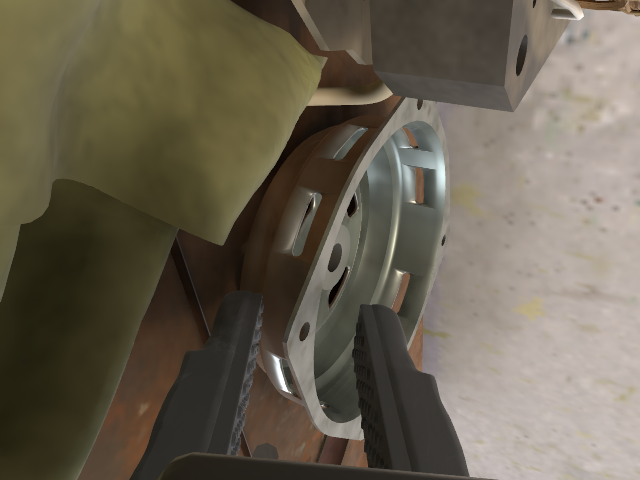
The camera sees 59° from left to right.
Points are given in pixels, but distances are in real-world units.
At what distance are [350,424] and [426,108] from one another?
0.12m

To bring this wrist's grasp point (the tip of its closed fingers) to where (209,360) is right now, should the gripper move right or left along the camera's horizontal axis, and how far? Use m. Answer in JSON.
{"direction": "left", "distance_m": 0.021}

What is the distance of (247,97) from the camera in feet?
0.38

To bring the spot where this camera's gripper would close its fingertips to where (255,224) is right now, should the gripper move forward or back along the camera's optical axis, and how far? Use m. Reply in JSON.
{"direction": "forward", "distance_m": 0.020}

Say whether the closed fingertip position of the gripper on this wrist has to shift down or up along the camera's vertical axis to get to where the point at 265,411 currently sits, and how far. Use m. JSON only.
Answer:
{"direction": "down", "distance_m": 0.046}

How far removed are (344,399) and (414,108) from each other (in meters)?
0.12

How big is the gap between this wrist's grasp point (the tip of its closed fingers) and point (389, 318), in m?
0.03

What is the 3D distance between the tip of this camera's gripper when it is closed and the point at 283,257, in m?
0.02

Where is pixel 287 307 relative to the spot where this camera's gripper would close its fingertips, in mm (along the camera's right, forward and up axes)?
(-7, 6, 4)

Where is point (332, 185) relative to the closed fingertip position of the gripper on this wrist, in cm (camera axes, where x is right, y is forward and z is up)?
(0.7, 0.6, 4.1)

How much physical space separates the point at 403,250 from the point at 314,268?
12.3cm

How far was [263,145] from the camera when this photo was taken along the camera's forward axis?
0.12 metres

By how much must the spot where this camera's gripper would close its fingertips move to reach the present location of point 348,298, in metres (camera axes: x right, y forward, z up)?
(0.017, 0.106, -0.003)

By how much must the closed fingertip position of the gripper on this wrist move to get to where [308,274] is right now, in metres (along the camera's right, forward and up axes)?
(0.000, -0.009, 0.015)

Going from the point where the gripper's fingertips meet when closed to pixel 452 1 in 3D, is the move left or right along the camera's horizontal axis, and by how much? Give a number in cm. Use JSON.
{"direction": "right", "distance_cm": 2.4}

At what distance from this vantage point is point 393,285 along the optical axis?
27.5 cm

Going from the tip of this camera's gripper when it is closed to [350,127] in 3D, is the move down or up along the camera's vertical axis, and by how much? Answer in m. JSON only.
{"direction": "up", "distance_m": 0.063}

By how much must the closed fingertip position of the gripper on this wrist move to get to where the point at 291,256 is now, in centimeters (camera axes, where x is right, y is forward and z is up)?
(-0.5, 0.4, 2.0)

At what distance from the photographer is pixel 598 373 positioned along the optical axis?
16.35 inches

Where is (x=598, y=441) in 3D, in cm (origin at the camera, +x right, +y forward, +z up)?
(22.6, 45.9, -16.3)
